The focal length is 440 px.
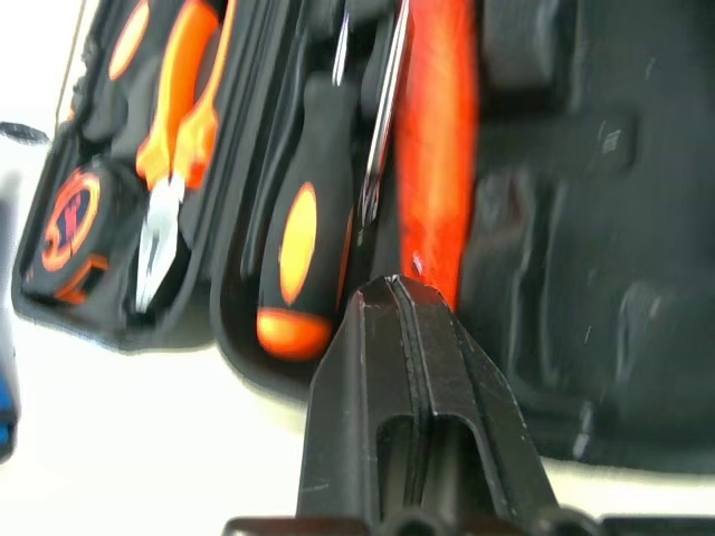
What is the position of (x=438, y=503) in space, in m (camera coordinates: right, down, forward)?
(0.011, 0.033, 0.061)

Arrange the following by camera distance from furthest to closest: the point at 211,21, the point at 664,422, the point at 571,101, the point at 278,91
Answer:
the point at 211,21 > the point at 278,91 > the point at 571,101 > the point at 664,422

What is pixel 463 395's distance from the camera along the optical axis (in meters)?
0.060

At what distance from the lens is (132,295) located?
5.47 inches

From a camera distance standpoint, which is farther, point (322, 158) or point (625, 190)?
point (322, 158)

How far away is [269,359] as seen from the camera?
4.13 inches

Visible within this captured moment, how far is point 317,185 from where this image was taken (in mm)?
111

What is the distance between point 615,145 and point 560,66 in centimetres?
2.2

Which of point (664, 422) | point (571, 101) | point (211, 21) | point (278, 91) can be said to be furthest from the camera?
point (211, 21)

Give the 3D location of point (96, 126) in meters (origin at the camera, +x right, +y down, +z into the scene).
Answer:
(-0.110, -0.061, 0.183)

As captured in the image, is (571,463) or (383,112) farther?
(383,112)

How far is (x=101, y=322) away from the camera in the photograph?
0.145m

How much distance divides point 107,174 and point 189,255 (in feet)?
0.183

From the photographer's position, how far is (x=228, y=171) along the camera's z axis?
128mm

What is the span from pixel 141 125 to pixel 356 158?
0.323 ft

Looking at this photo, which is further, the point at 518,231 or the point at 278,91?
the point at 278,91

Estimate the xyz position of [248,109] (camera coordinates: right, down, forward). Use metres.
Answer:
(-0.033, -0.048, 0.131)

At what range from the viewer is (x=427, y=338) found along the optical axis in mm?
69

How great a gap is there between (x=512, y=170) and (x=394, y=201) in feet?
0.093

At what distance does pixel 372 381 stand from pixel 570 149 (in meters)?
0.070

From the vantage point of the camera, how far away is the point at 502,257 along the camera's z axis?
92mm

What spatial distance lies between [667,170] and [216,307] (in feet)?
0.338

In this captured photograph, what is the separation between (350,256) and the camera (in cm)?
11.2
